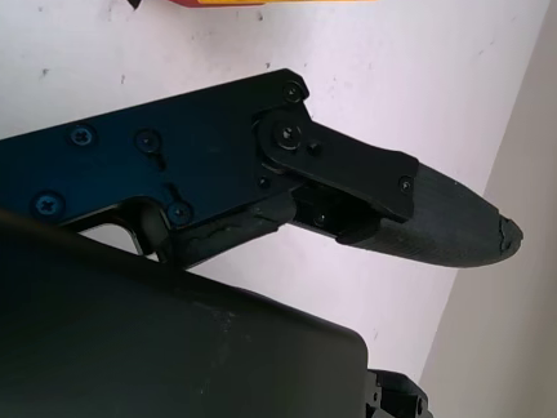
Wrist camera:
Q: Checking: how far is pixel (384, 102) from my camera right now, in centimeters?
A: 40.6 centimeters.
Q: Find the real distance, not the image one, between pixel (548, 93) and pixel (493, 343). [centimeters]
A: 48.5 centimeters.
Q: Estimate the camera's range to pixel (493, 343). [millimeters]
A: 812 millimeters.
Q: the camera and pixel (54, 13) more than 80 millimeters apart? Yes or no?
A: Yes.
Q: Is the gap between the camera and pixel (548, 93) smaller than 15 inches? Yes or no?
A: No.
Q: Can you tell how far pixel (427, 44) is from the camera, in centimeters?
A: 45.1 centimeters.
